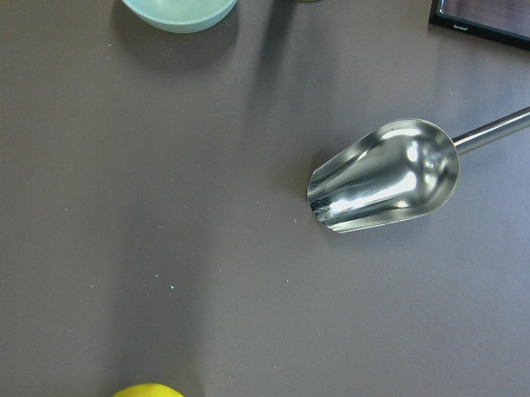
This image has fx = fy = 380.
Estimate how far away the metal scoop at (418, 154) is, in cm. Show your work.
Actual size ≈ 9.5 cm
Opposite edges: (411, 119), (430, 210)
Apparent size = √((430 - 411)² + (210 - 119)²) = 93 px
Depth = focal length × actual size / apparent size = 380 × 9.5 / 93 = 38.8 cm
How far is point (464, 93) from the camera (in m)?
0.428
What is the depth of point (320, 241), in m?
0.406
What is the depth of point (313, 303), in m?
0.401
